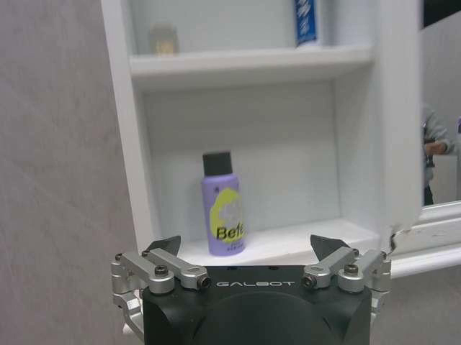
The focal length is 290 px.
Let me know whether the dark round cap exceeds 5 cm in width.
No.

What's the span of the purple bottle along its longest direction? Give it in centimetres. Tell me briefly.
12.1 cm end to end.

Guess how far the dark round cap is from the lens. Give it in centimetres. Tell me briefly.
Looks like 33.1 cm.

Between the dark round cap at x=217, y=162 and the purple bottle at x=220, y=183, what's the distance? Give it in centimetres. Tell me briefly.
2.5 cm

